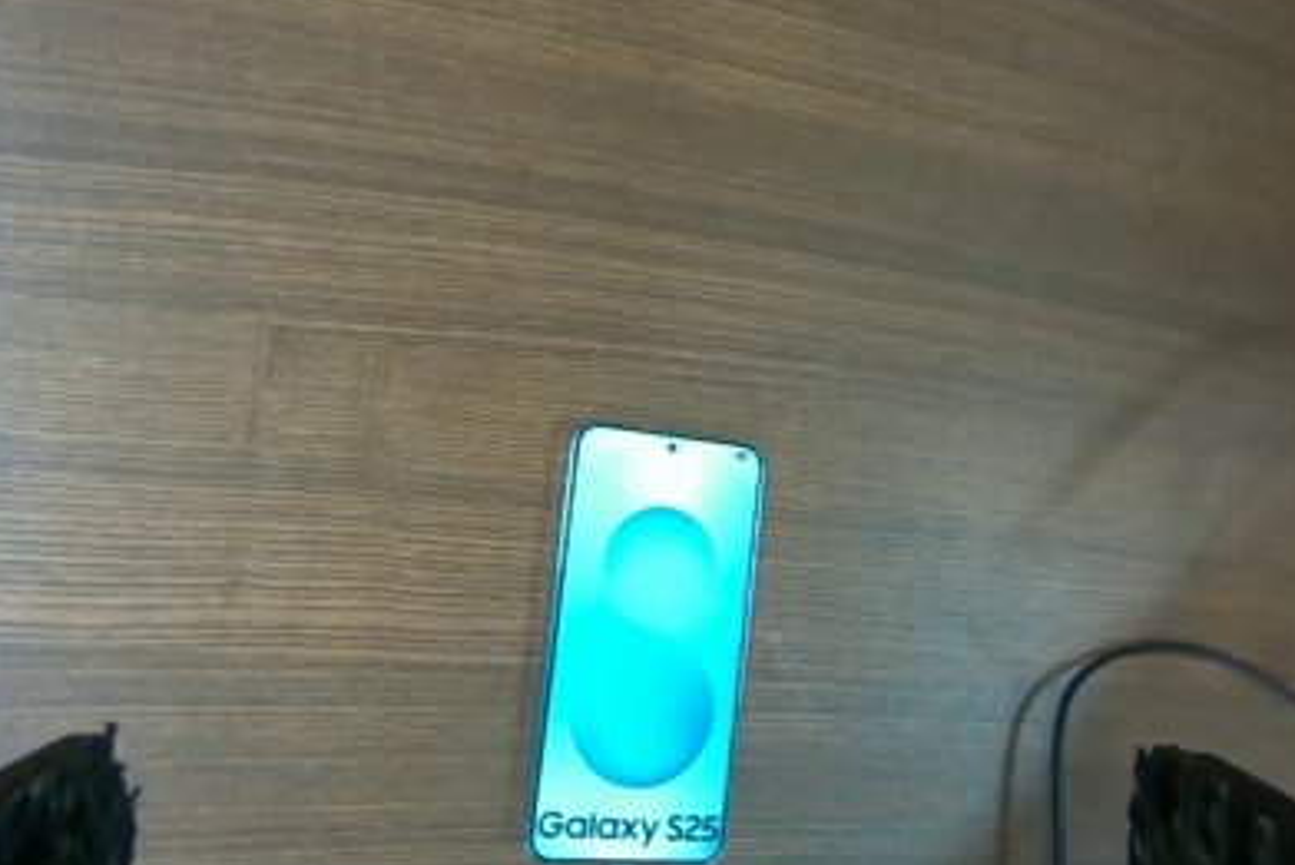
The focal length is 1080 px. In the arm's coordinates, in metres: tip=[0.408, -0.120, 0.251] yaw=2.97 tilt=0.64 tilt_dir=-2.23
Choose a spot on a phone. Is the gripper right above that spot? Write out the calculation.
Phone: pixel (667, 488)
Where the gripper would land: (374, 599)
Gap right in the image ~ 0.096 m
Gap up in the image ~ 0.037 m
Image right, in the arm's axes = (cos(yaw), sin(yaw)) = (cos(2.97), sin(2.97)) = (-0.985, 0.171)
Image up, in the arm's axes = (-sin(yaw), cos(yaw)) = (-0.171, -0.985)
Move = gap right * image right + gap up * image up = 0.096 * (-0.985, 0.171) + 0.037 * (-0.171, -0.985) = (-0.101, -0.020) m
Target = tip + move = (0.408, -0.120) + (-0.101, -0.020) = (0.307, -0.140) m
Length of the move = sqrt((-0.101)**2 + (-0.020)**2) = 0.103 m
Lined up (within 0.02 m)? 0.103 >= 0.02, so no
